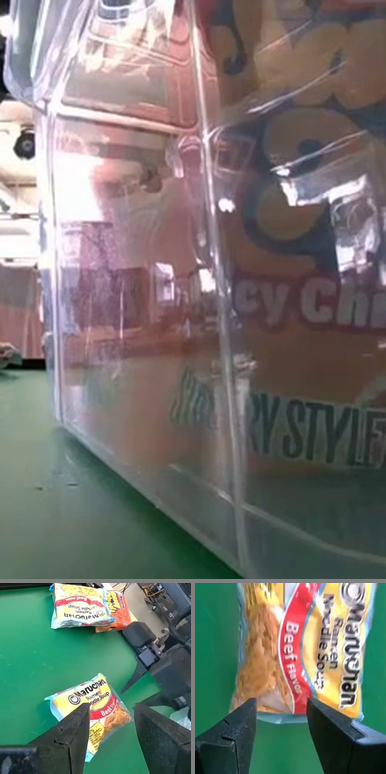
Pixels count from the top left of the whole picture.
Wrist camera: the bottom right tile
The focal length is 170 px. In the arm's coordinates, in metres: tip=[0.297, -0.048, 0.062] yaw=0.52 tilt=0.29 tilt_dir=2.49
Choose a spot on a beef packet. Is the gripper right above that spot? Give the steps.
Beef packet: at (307, 652)
Spot straight below the gripper: (286, 701)
Gap right in the picture ≈ 0.014 m
Gap up in the picture ≈ 0.036 m
Picture right, in the arm's axes = (cos(yaw), sin(yaw)) = (cos(0.52), sin(0.52)) = (0.868, 0.497)
Picture up, in the arm's axes = (-sin(yaw), cos(yaw)) = (-0.497, 0.868)
Move = gap right × picture right + gap up × picture up = 0.014 × (0.868, 0.497) + 0.036 × (-0.497, 0.868) = (-0.006, 0.038) m
Goal = tip + move = (0.297, -0.048) + (-0.006, 0.038) = (0.291, -0.010) m
Distance to move = √((-0.006)² + 0.038²) = 0.038 m
Lined up (within 0.02 m)? 0.038 ≥ 0.02, so no
